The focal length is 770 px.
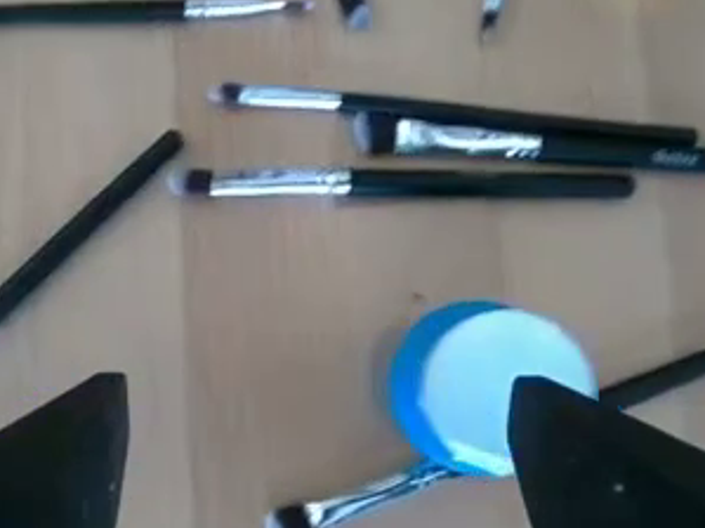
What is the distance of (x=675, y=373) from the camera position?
0.225 m

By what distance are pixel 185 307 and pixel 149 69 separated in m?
0.076

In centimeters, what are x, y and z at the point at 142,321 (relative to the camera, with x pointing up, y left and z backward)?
(-1.7, 6.4, -22.6)

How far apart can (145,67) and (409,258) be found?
0.102 m

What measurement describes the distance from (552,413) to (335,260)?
13.8 centimetres

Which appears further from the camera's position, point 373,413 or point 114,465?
point 373,413

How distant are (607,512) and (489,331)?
0.047 meters

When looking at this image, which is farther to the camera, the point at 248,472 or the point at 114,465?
the point at 248,472

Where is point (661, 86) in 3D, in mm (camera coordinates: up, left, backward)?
(53, -90, -241)

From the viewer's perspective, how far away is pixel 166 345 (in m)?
0.226

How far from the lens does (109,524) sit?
0.093m

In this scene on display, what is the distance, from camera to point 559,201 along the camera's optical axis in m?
0.235

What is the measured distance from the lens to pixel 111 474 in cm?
9.4

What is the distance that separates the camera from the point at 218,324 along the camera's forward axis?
227 millimetres

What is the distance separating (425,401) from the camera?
0.426ft

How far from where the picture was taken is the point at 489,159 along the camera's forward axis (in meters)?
0.236

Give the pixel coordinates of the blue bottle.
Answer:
(491, 387)
